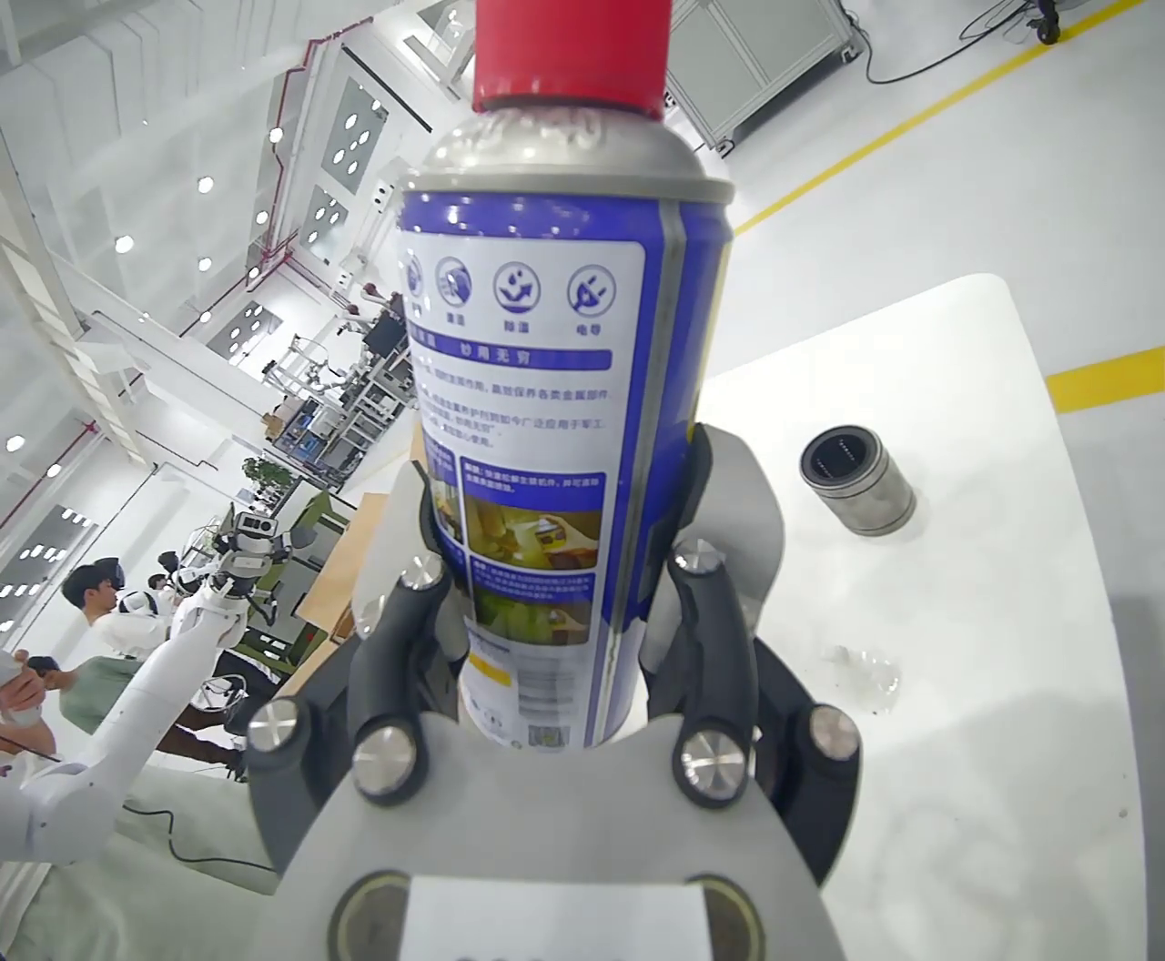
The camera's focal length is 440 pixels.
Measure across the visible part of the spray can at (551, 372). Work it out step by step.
Real span ≈ 5.5 cm
Opposite edges: (414, 370), (702, 376)
Span in the image = √((702 - 414)² + (376 - 370)²) = 288 px
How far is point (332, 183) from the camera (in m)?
6.112
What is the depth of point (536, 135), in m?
0.063
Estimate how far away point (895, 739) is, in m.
0.231
